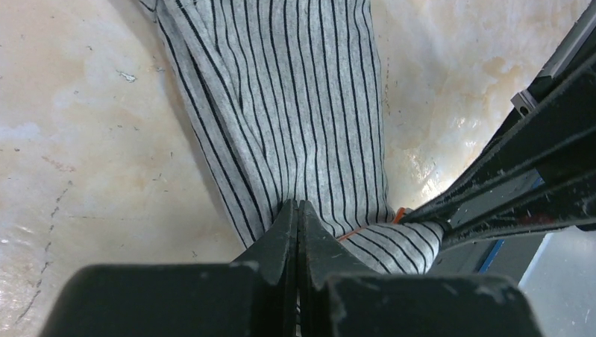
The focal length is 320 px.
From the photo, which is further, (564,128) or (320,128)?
(320,128)

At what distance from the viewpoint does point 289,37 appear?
14.5 cm

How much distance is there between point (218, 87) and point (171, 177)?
0.041 m

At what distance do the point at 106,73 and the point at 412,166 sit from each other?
169 mm

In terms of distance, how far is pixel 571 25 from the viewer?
28.9 cm

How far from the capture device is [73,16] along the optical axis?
10.8cm

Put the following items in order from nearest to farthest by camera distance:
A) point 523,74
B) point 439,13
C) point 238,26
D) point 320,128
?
point 238,26
point 320,128
point 439,13
point 523,74

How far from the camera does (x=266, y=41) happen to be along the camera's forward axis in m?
0.140

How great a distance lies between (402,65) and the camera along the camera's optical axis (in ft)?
0.615

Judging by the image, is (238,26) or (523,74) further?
(523,74)

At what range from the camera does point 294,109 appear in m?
0.149

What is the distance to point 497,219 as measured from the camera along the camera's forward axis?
0.133 meters

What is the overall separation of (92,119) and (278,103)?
0.238 ft

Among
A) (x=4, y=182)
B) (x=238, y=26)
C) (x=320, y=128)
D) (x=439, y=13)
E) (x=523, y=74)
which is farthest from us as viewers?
(x=523, y=74)

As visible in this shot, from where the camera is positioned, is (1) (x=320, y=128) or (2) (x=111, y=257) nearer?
(2) (x=111, y=257)

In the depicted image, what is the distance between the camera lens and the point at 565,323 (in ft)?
1.126

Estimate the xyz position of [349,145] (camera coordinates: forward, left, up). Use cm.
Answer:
(16.5, -2.6, 1.2)

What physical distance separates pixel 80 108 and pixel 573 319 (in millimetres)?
491

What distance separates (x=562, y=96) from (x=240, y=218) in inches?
5.11

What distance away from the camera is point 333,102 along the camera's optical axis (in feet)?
0.520

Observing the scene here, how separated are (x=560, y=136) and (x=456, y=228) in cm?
5.5

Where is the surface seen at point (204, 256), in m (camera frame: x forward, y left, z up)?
(0.140, 0.041, -0.038)

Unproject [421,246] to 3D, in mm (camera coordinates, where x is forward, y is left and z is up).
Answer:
(147, -56, -36)
